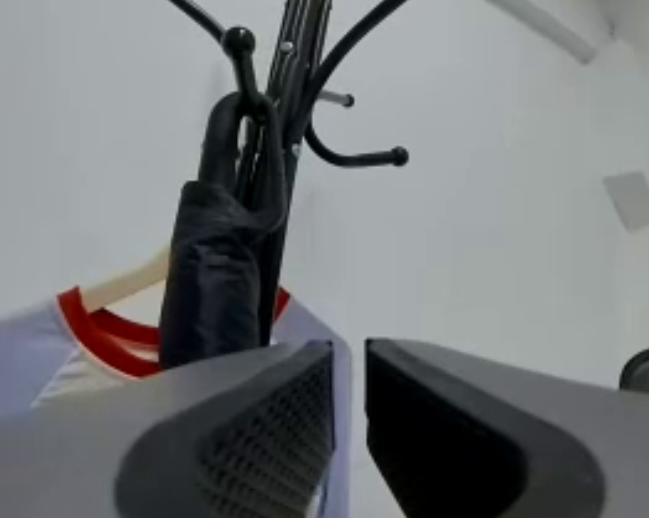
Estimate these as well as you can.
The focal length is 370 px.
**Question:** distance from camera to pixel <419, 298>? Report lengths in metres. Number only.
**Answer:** 0.767

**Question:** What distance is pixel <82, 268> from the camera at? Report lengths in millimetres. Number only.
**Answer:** 534

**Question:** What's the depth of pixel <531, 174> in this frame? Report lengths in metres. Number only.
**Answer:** 0.941

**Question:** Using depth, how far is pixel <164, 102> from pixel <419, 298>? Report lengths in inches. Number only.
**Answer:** 24.2

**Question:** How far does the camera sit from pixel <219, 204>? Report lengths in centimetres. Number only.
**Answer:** 25.2

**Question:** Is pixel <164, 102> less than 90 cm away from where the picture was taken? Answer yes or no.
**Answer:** yes

